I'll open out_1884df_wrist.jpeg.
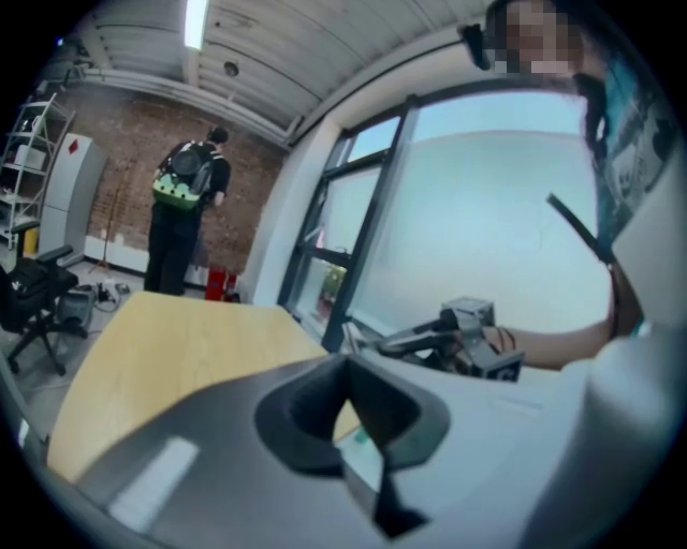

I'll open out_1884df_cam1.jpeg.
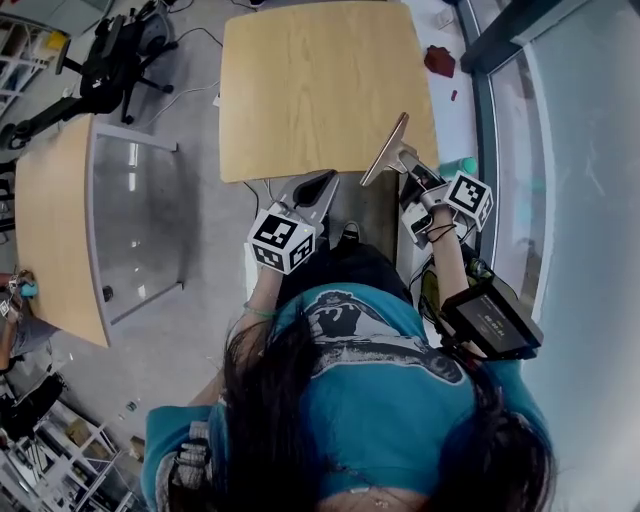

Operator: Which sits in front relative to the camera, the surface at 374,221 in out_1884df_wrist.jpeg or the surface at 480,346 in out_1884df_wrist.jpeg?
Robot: the surface at 480,346 in out_1884df_wrist.jpeg
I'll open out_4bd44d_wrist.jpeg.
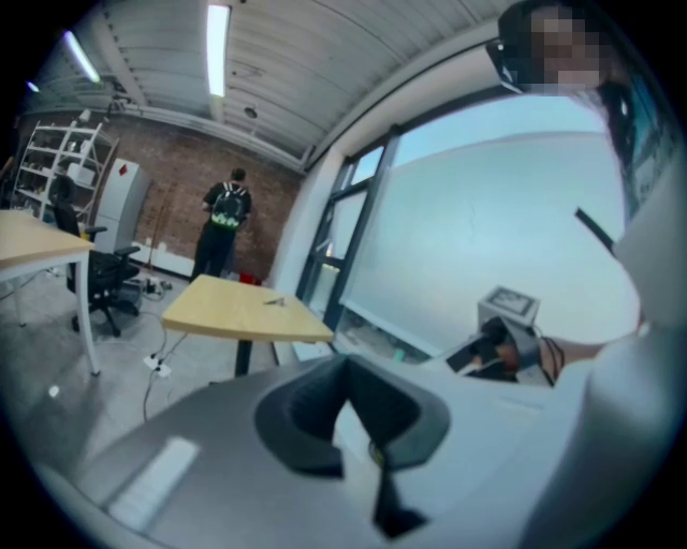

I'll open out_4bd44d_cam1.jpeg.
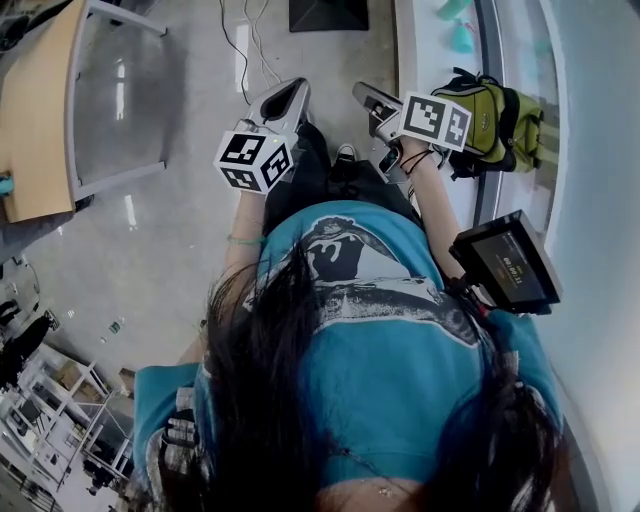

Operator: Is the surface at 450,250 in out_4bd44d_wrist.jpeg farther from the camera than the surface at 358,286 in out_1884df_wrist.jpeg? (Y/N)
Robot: N
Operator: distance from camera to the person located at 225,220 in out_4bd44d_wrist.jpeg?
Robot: approx. 163.6 cm
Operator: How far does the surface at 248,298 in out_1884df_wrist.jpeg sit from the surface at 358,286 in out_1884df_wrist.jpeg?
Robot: approx. 152.6 cm
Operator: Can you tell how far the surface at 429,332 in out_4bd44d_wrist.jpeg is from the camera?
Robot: approx. 81.5 cm
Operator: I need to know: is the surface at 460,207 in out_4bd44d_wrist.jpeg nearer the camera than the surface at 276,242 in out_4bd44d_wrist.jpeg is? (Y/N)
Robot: Y
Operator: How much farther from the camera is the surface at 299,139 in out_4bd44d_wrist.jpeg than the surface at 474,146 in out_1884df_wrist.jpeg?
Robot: 181.6 cm
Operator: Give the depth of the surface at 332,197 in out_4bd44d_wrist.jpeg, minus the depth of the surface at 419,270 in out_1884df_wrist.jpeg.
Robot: 133.8 cm
